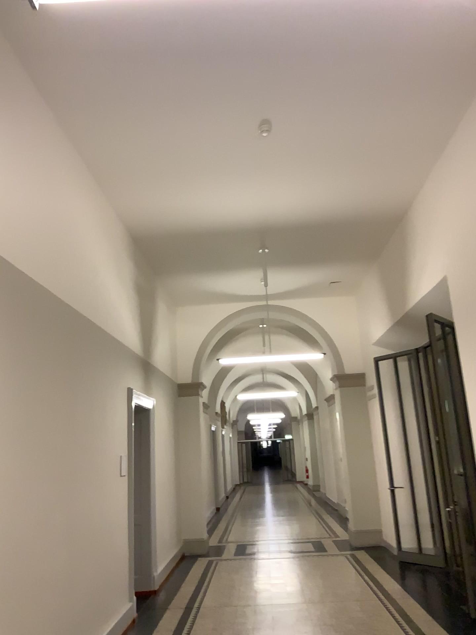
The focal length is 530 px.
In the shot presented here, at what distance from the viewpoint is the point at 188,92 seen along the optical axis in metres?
4.20

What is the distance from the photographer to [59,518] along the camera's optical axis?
12.8 feet

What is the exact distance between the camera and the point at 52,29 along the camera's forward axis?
11.6ft

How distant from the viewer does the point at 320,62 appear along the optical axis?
3.95 m

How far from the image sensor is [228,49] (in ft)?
12.4

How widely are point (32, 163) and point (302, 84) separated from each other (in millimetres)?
2167

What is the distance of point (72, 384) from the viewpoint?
436 centimetres

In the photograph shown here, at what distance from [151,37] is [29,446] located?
2883 mm

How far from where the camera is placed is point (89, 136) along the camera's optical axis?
4.70 metres

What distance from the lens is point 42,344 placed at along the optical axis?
12.5 ft

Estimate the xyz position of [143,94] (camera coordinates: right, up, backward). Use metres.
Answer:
(-0.74, 1.72, -4.19)

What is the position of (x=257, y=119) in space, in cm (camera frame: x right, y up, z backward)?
(18, 168, -462)

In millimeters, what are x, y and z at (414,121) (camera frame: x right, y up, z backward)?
(1602, 1710, -4773)

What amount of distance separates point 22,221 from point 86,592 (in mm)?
3065

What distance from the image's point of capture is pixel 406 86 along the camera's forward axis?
4.30 metres
